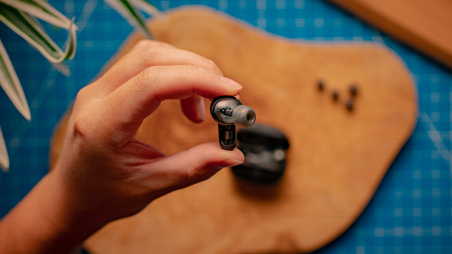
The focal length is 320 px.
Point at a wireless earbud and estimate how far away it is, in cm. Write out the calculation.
Pixel: (230, 119)
Edge pixels: (230, 96), (231, 150)
Span in the image = √((231 - 230)² + (150 - 96)²) = 54 px
Physical span ≈ 3.0 cm
Distance = focal length · physical span / span in the image = 320 · 3.0 / 54 = 17.8 cm
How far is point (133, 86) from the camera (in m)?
0.19
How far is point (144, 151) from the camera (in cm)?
22.3
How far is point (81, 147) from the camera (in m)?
0.21
